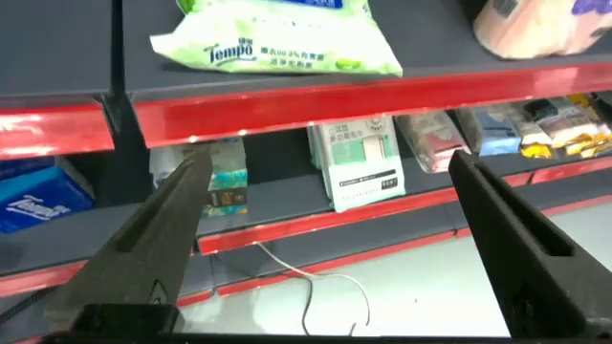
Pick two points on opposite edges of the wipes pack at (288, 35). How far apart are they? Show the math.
Real size ~ 17.4 cm
Edges: (166, 33), (383, 37)
Size in pixels = sqrt((383 - 166)**2 + (37 - 33)**2) = 217 px
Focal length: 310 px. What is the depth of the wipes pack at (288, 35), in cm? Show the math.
Distance = focal length * real size / size in pixels = 310 * 17.4 / 217 = 24.9 cm
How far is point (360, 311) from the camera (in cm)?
107.2
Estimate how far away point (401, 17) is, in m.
0.353
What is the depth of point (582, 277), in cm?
7.0
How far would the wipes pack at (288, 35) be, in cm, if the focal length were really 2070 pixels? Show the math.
Distance = focal length * real size / size in pixels = 2070 * 17.4 / 217 = 166.0 cm
